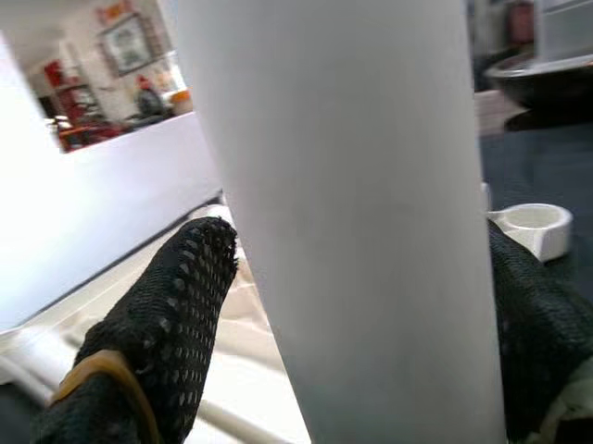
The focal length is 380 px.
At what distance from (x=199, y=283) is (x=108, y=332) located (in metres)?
0.019

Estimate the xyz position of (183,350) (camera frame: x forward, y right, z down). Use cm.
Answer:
(6.2, -1.9, 2.2)

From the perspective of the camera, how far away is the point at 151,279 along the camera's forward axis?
0.067 meters

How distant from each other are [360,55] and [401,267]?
27 millimetres

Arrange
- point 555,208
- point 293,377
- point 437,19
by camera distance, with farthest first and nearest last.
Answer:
point 555,208
point 293,377
point 437,19

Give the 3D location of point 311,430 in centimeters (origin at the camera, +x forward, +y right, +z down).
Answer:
(6.7, 0.3, 3.9)

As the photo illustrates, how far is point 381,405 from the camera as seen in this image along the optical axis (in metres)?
0.057

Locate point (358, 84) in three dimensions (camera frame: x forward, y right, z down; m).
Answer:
(0.043, 0.007, -0.015)

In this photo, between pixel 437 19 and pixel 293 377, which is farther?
pixel 293 377

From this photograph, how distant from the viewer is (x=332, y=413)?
0.062m

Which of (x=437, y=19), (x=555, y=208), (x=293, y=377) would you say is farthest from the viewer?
(x=555, y=208)

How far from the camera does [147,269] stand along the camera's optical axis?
0.073 meters

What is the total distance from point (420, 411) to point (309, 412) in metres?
0.020

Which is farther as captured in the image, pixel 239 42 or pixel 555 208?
pixel 555 208

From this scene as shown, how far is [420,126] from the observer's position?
44 mm

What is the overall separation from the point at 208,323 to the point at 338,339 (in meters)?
0.029

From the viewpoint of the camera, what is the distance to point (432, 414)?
56 mm

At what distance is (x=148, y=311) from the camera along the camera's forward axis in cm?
6.0

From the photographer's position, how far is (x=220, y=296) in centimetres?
8.2

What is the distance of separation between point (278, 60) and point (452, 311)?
0.041 meters

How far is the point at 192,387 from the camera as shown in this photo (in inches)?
2.50

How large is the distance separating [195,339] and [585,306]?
63mm
